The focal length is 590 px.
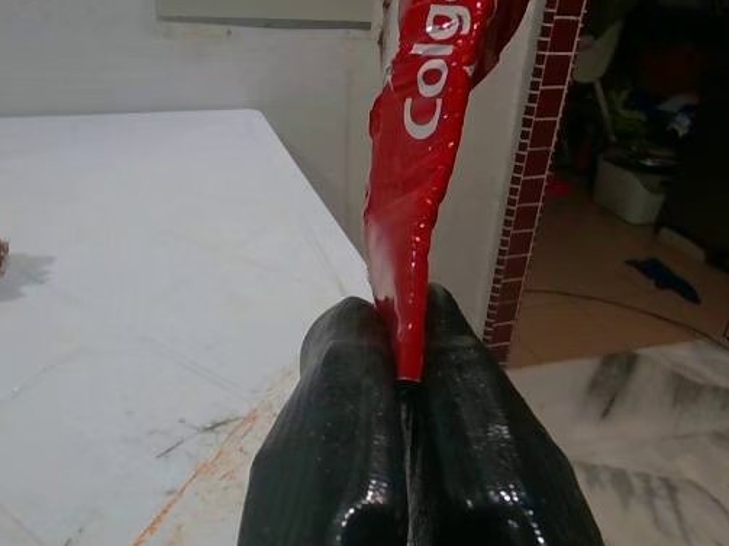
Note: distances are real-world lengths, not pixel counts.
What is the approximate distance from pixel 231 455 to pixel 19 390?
113 mm

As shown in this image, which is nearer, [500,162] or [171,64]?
[171,64]

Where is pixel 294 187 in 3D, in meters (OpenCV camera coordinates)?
(-0.067, -0.081, 0.557)

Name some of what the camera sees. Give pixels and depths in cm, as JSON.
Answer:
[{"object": "red Colgate tube", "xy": [431, 109], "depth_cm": 9.0}]

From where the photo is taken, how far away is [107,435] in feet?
0.807

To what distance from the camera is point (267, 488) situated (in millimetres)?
59

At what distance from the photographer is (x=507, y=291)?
42.91 inches

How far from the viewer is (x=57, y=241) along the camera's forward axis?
41.8 cm

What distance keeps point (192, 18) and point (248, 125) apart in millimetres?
175

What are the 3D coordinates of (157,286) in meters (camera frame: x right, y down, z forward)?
(-0.133, 0.008, 0.369)

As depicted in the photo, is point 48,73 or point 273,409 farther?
point 48,73

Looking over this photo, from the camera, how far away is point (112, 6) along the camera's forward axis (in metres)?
0.795

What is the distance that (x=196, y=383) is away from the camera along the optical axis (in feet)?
0.924

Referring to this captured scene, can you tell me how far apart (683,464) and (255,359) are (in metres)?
1.222

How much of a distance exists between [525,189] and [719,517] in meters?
0.728

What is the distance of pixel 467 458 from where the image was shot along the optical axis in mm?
61

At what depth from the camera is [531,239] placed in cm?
105.4

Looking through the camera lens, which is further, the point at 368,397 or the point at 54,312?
the point at 54,312
